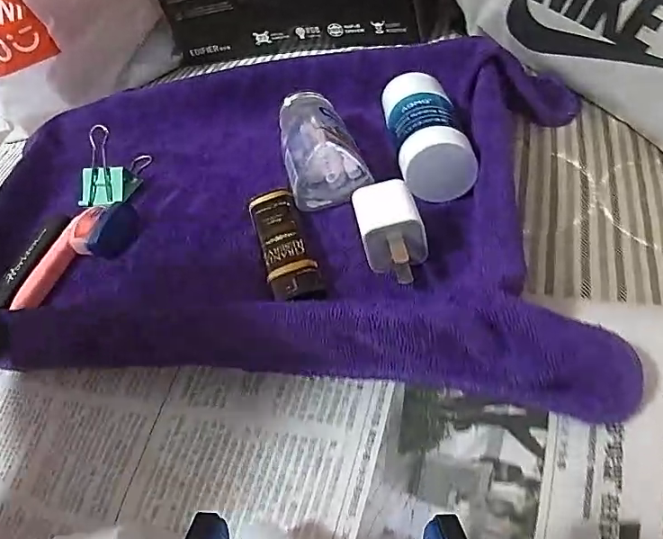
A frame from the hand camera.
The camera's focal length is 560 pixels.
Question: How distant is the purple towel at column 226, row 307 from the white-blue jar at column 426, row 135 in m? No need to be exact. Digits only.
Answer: 0.12

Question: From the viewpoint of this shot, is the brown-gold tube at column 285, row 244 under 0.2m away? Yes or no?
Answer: no

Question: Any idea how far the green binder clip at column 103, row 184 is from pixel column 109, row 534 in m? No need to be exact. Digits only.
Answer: 0.24

